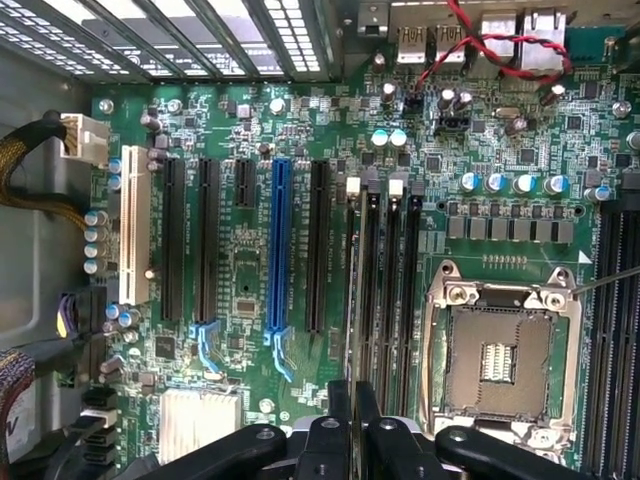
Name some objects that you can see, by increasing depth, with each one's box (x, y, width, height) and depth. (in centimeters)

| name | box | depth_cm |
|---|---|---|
| black cable bundle | [0, 118, 85, 111] | 16.2 |
| black memory slot | [583, 213, 40, 263] | 19.4 |
| black expansion slot | [583, 202, 57, 277] | 19.6 |
| black memory slot | [376, 198, 26, 213] | 20.4 |
| black memory slot | [396, 195, 26, 221] | 20.4 |
| black memory slot | [343, 199, 14, 133] | 20.4 |
| black memory slot | [306, 160, 25, 173] | 20.5 |
| blue expansion slot | [264, 158, 29, 224] | 20.7 |
| black expansion slot | [234, 159, 22, 49] | 20.8 |
| black memory slot | [360, 193, 20, 188] | 20.9 |
| black memory slot | [195, 159, 25, 165] | 20.9 |
| white power connector | [60, 113, 51, 53] | 21.2 |
| white expansion slot | [119, 146, 32, 159] | 21.3 |
| green motherboard | [92, 29, 548, 439] | 21.5 |
| black expansion slot | [161, 159, 24, 162] | 21.5 |

